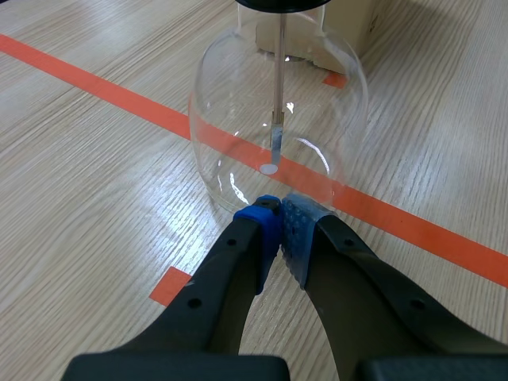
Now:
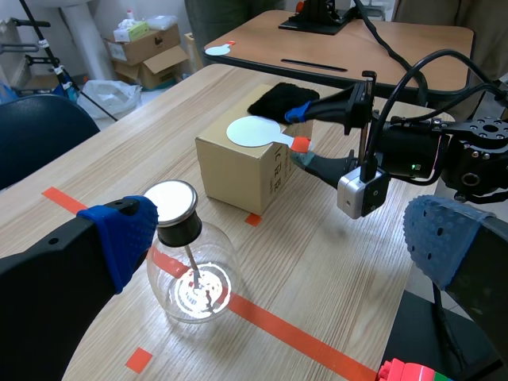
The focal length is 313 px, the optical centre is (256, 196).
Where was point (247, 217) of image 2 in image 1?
[325, 78]
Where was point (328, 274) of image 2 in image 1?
[484, 152]
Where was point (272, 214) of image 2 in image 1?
[367, 71]
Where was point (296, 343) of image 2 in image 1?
[463, 259]
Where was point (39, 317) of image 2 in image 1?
on the gripper
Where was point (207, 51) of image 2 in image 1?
out of view
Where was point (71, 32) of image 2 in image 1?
out of view
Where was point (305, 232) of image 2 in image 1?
[426, 94]
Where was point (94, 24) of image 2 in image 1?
out of view
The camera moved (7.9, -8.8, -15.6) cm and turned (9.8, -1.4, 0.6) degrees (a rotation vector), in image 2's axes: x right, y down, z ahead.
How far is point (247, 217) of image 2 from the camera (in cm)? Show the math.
Match in image 1: (325, 78)
Lens distortion: small
Corrected for the turn = (325, 78) rotated by (-9.8, 1.4, -0.6) degrees = (329, 135)
Parallax in x = 329 - 247 = 82 px
Pixels from centre = 329 - 256 = 73 px
Depth = (focal length × move right - pixels from centre × move ahead) / parallax = (313 × 7.9 - 73 × (-15.6)) / 82 = (2472.7 - (-1138.8)) / 82 = 3611.5 / 82 = 44.0 cm
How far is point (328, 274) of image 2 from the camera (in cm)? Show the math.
Match in image 1: (484, 152)
Lens distortion: small
Corrected for the turn = (484, 152) rotated by (-9.8, 1.4, -0.6) degrees = (493, 203)
Parallax in x = 493 - 328 = 165 px
Pixels from centre = 493 - 256 = 237 px
Depth = (focal length × move right - pixels from centre × move ahead) / parallax = (313 × 7.9 - 237 × (-15.6)) / 165 = (2472.7 - (-3697.2)) / 165 = 6169.9 / 165 = 37.4 cm
